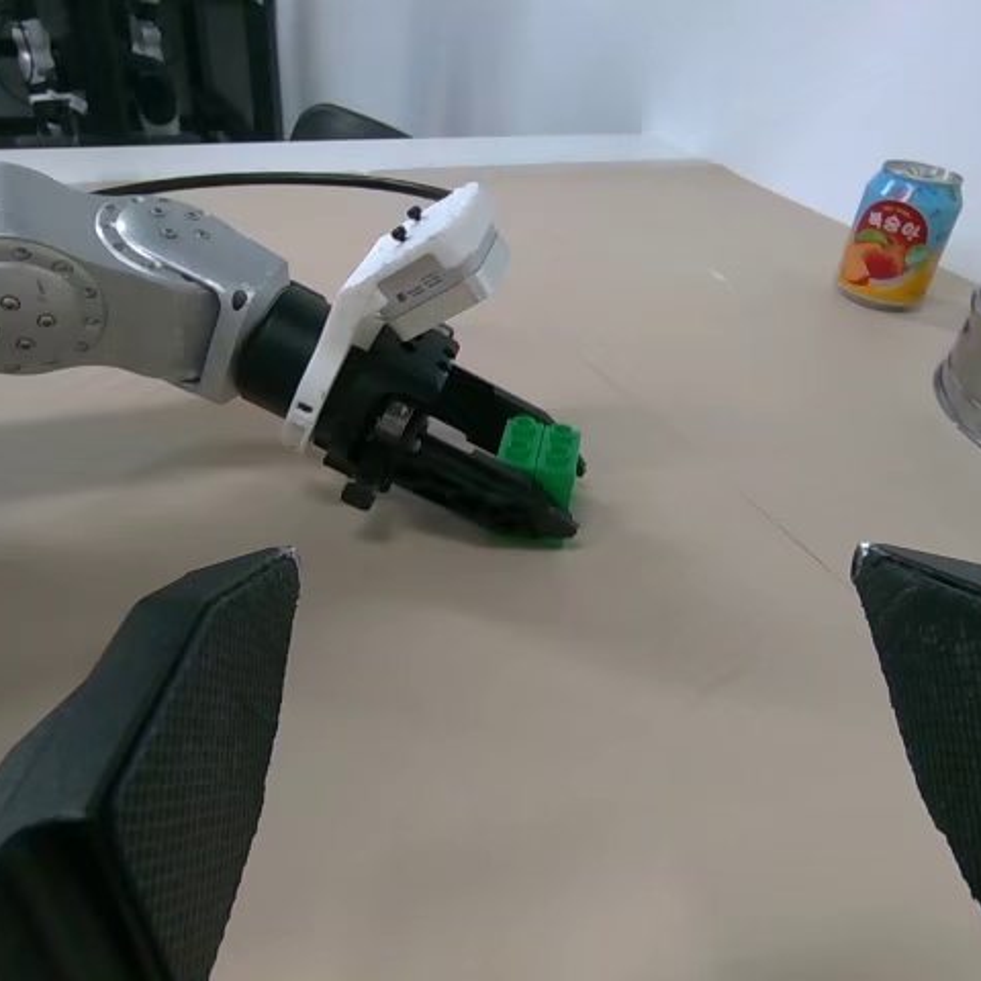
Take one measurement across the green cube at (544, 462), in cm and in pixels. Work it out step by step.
Real span ≈ 3.1 cm
Edges: (497, 451), (577, 470)
Apparent span = sqrt((577 - 497)^2 + (470 - 451)^2) = 82 px
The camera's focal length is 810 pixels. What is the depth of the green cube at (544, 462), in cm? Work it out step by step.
Distance from the camera = focal length * real span / apparent span = 810 * 3.1 / 82 = 30.6 cm
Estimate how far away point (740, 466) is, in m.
0.376
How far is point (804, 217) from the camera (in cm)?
73.2
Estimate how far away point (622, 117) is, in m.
0.932
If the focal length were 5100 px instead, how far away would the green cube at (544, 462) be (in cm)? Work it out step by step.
Distance from the camera = focal length * real span / apparent span = 5100 * 3.1 / 82 = 192.8 cm
